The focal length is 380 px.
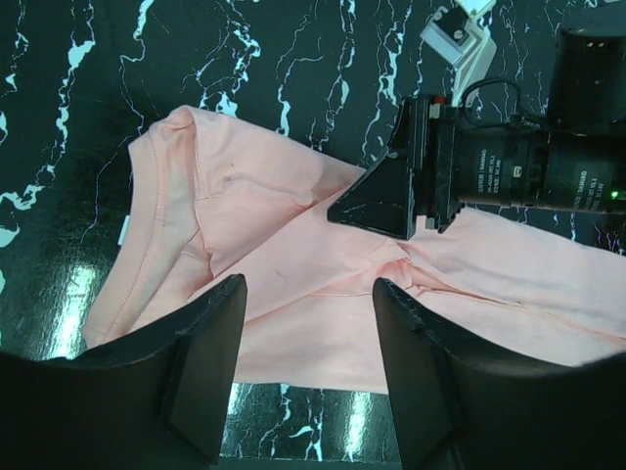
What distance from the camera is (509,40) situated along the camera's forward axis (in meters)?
0.507

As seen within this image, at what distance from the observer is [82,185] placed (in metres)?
0.297

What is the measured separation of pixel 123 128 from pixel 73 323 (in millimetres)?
159

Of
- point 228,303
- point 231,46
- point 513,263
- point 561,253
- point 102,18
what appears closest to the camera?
point 228,303

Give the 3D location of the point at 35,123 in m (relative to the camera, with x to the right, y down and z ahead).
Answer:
(-0.214, -0.088, 0.289)

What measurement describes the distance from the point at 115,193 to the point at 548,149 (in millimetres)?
316

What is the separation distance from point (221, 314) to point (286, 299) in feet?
0.760

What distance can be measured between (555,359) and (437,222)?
34.4 cm

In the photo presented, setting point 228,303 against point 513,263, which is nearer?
point 228,303

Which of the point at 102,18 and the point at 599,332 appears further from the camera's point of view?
the point at 599,332

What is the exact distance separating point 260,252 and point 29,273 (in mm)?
172

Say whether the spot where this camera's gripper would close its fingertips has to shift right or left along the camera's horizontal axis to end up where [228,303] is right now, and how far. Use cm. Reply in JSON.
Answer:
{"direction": "left", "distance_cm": 2.5}

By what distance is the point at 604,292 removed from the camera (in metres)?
0.532

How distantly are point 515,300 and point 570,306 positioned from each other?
10.3 cm

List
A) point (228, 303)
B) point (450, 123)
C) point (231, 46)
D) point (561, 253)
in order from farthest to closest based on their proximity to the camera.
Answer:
point (561, 253), point (231, 46), point (450, 123), point (228, 303)

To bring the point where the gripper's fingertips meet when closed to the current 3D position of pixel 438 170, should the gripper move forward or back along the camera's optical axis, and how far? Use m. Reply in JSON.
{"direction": "forward", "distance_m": 0.115}

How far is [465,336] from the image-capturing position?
0.292 ft

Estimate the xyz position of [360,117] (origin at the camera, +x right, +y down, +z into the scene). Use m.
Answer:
(0.049, -0.129, 0.404)

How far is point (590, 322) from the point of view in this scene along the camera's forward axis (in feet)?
1.665

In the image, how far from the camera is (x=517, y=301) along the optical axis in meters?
0.461

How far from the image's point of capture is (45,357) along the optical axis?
27.7 centimetres

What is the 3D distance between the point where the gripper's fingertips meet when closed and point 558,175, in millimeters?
188

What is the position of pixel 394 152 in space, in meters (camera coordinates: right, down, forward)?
(0.058, -0.062, 0.274)

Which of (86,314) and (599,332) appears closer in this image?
(86,314)

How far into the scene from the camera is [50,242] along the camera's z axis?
285 millimetres

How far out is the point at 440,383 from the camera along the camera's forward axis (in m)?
0.077

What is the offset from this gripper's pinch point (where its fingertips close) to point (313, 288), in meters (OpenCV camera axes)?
(0.001, 0.026, 0.202)
